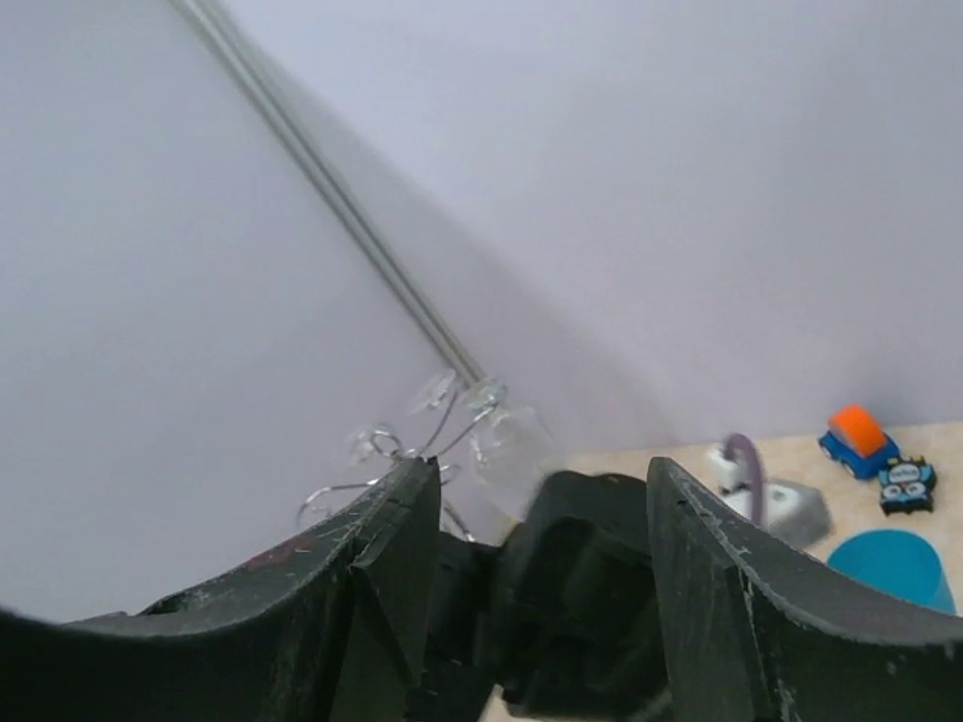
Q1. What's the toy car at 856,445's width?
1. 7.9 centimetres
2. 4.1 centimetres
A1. 1. 7.9 centimetres

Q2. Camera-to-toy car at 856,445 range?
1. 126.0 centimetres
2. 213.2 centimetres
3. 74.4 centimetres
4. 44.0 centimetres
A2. 3. 74.4 centimetres

